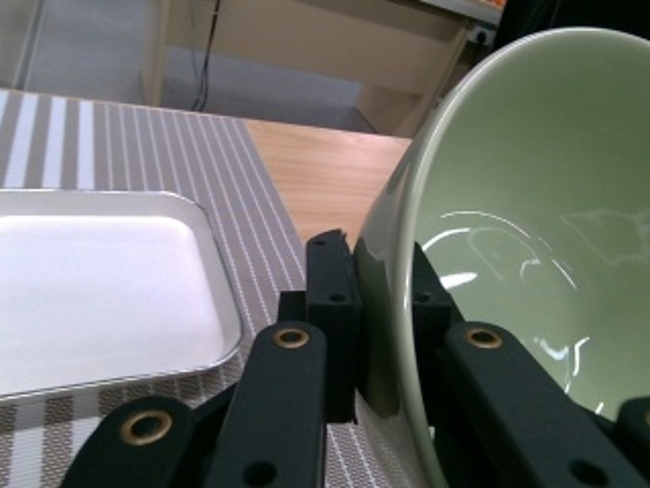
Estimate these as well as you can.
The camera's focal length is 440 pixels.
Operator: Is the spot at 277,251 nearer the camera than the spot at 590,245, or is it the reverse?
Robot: spot at 590,245
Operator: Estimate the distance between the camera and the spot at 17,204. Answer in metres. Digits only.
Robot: 0.279
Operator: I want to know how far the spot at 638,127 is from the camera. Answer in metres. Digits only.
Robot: 0.151
